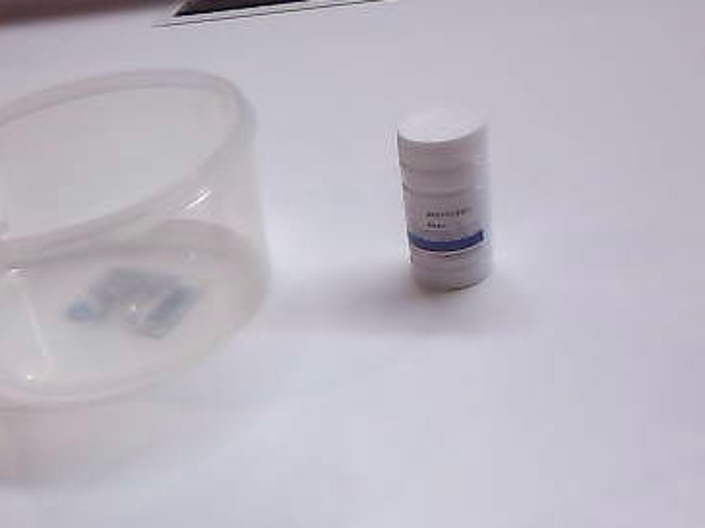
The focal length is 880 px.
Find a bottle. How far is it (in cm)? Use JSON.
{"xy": [444, 202], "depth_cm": 32.6}
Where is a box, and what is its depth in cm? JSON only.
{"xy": [99, 236], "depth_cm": 30.3}
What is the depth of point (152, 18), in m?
0.734
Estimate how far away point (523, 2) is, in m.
0.572
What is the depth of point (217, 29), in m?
0.671
